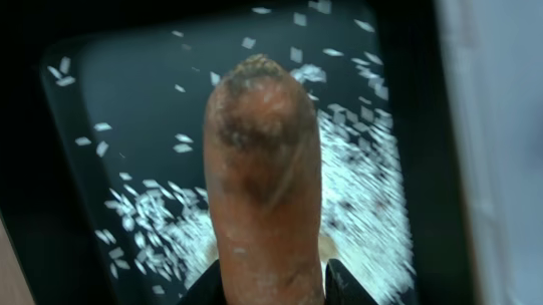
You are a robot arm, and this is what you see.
What depth would a depth sensor at the camera report for point <116, 254>?
Answer:
The image puts point <116, 254> at a depth of 169 mm.
What depth would a depth sensor at the camera report for point <430, 250>?
Answer:
The image puts point <430, 250> at a depth of 205 mm.
What depth would a depth sensor at the camera report for point <443, 138>?
Answer:
The image puts point <443, 138> at a depth of 201 mm.
